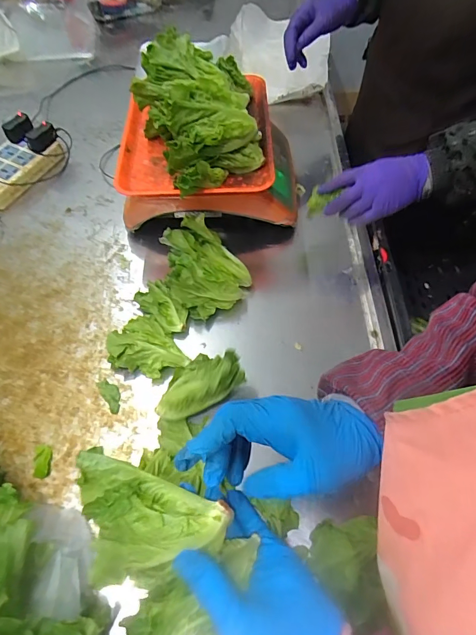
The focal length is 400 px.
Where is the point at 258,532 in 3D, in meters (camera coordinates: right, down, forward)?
(0.018, 0.183, 0.338)

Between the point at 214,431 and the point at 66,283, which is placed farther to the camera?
the point at 66,283

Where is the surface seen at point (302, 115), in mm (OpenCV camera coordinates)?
(138, -434, 852)

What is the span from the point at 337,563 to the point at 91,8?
1297 mm

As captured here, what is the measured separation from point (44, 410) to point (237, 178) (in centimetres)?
41.9

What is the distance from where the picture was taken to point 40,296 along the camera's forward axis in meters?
0.623

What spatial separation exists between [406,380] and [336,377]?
0.056m

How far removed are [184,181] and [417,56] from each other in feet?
1.282

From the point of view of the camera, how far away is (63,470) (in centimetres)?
49.0

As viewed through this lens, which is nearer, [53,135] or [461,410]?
[461,410]

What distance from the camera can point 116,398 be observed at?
0.533 metres

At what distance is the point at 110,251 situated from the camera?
665mm

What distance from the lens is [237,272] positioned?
0.601 m

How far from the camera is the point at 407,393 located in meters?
0.314

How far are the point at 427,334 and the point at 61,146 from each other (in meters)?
0.746

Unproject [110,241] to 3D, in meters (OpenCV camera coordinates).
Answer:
(-0.217, -0.130, 0.679)

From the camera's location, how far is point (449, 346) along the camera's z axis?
34.2 cm

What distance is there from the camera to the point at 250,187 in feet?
1.856

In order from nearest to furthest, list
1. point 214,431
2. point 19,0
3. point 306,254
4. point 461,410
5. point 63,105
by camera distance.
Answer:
point 461,410, point 214,431, point 306,254, point 63,105, point 19,0

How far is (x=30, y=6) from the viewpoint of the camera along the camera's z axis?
42.16 inches

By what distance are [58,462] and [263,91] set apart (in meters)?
0.650

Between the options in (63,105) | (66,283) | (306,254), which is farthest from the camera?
(63,105)
